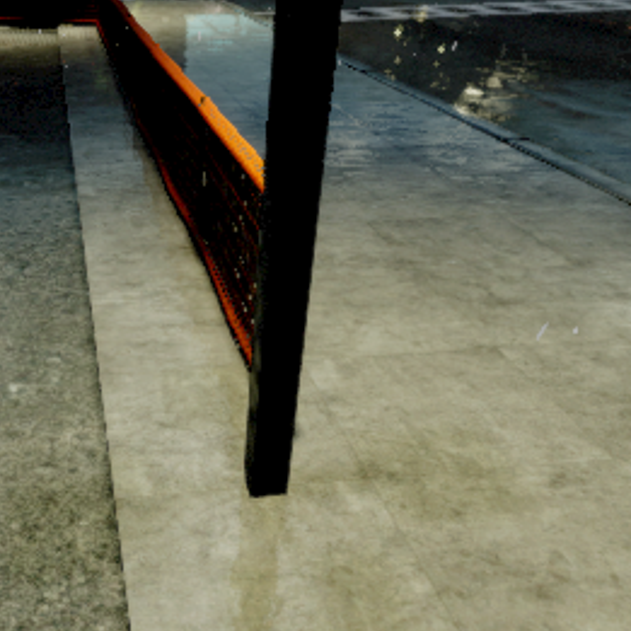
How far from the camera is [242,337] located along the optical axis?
16.0 ft

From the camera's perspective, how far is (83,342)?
5257 millimetres

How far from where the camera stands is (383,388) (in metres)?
4.70

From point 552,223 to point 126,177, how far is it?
4126mm

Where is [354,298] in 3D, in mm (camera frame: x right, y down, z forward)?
(228, -73, 5884)

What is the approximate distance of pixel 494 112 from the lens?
13.4m

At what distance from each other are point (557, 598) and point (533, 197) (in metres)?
5.68

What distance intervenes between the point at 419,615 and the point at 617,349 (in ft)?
9.52

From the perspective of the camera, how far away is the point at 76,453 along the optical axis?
13.2ft

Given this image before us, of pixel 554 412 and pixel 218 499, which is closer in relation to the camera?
pixel 218 499

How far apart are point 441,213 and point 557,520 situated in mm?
4453

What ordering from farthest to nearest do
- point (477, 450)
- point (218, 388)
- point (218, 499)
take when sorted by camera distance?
point (218, 388), point (477, 450), point (218, 499)

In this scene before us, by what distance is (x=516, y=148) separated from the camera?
398 inches

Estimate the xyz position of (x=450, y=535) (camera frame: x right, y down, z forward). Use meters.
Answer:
(0.58, 0.99, 3.52)

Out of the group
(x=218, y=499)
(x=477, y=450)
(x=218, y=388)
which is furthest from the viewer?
(x=218, y=388)

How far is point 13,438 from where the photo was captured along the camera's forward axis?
13.4 ft

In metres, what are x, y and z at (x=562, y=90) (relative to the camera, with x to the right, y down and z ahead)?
(3.79, -3.43, 15.09)

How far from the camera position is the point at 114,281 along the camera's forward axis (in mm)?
5890

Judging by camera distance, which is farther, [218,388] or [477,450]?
[218,388]

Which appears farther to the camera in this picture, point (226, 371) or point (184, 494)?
point (226, 371)

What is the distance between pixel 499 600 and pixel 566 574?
0.36 metres

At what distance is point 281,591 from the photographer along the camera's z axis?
120 inches

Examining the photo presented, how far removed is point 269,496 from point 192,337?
5.78ft
